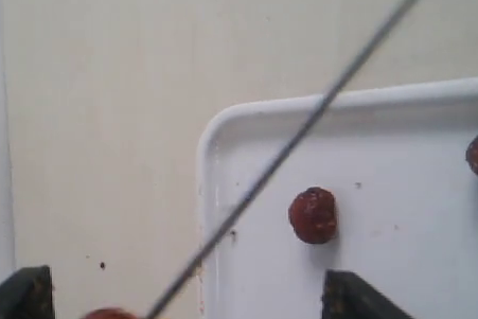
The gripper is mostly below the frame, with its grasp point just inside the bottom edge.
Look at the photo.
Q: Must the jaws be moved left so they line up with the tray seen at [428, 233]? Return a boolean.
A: False
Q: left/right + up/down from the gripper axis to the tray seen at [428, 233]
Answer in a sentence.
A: To line the gripper up with the tray seen at [428, 233] in its own frame, it should move 9.9 centimeters right and 3.1 centimeters down.
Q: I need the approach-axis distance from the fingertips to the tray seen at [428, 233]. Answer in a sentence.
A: The approach-axis offset between the TCP and the tray seen at [428, 233] is 9.3 centimeters.
